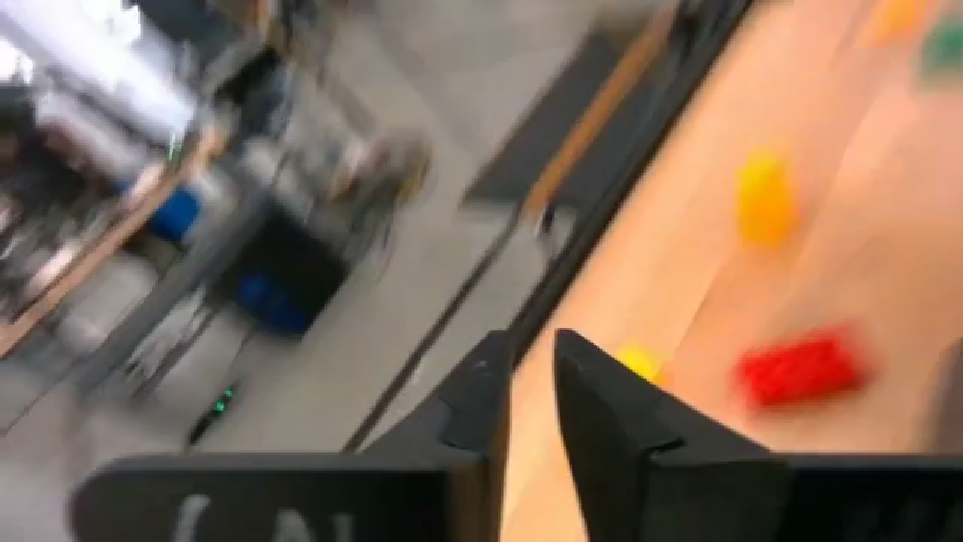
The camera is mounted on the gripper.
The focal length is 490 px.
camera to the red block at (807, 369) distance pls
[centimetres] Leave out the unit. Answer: 27
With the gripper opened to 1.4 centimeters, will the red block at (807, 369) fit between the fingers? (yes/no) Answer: No.
